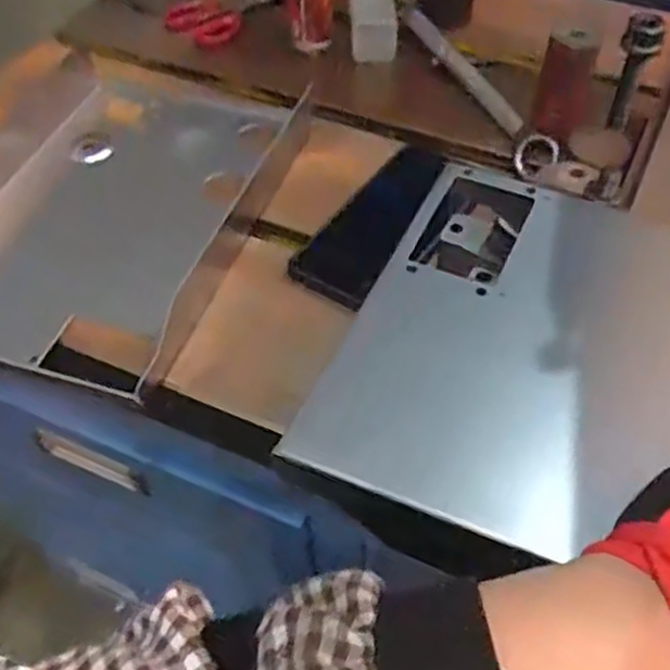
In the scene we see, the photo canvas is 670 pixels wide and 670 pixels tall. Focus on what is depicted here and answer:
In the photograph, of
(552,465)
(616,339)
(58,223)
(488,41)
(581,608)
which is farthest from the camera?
(488,41)

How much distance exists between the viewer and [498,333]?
0.35 meters

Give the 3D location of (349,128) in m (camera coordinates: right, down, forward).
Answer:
(0.012, -0.177, 0.661)

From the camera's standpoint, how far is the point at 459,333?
13.74 inches

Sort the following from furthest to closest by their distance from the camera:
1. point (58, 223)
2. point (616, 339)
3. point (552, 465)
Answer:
point (58, 223)
point (616, 339)
point (552, 465)

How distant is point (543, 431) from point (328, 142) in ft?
1.32

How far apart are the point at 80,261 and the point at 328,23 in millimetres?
331

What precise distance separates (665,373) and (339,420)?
0.479 ft

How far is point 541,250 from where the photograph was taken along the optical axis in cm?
37.8

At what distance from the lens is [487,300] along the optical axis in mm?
362

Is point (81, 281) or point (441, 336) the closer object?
point (441, 336)

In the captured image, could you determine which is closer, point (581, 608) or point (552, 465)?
point (581, 608)

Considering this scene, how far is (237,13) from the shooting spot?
2.596 feet

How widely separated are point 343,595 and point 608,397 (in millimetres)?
150

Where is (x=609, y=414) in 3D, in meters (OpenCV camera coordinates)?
(0.117, 0.034, 0.318)

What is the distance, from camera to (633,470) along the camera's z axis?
299 mm

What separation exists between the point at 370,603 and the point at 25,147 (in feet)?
1.77

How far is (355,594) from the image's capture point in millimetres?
246

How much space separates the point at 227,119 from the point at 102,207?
0.14 meters

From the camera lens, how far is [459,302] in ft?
1.18

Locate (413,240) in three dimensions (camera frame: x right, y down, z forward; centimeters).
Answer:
(4.0, -4.9, 39.3)

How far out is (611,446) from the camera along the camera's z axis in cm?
30.8

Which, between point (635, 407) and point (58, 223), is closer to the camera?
point (635, 407)
